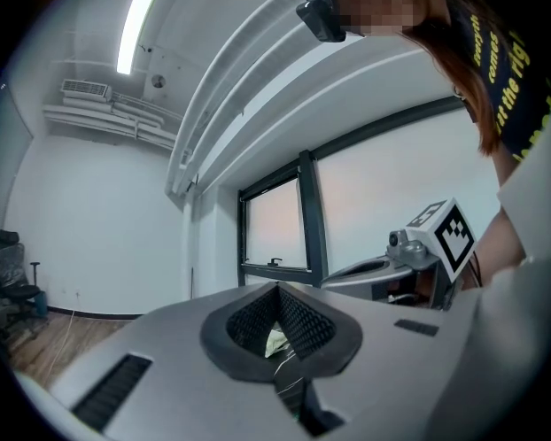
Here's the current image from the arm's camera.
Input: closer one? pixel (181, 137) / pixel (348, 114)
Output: Pixel (348, 114), it seems.
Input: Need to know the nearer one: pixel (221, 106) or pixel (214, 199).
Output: pixel (221, 106)
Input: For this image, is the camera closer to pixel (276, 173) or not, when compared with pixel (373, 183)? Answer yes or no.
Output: no
